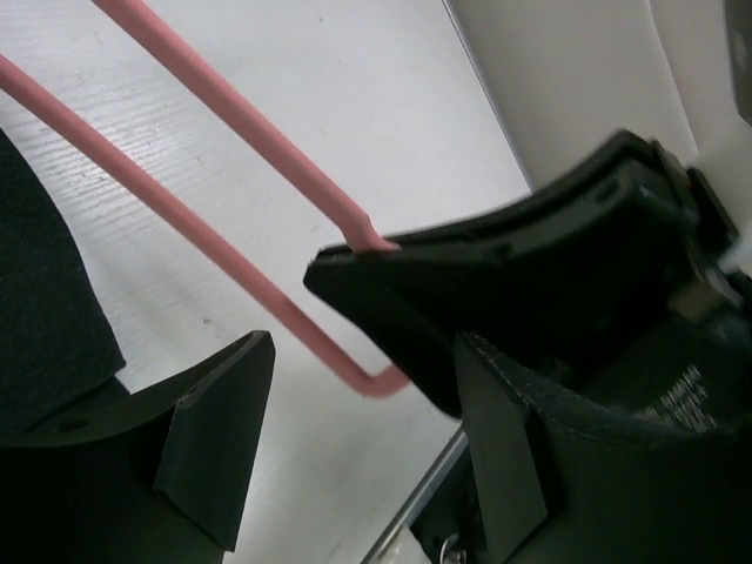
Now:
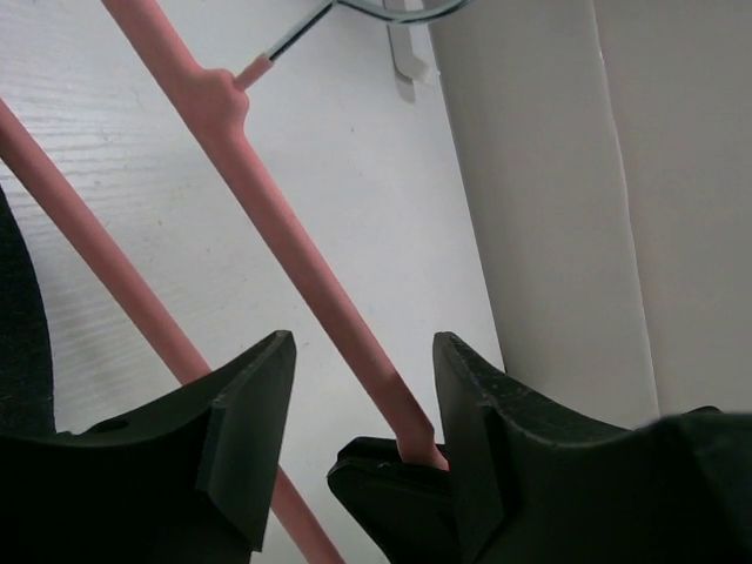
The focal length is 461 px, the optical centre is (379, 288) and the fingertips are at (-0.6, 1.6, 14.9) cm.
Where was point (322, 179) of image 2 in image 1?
[296, 73]
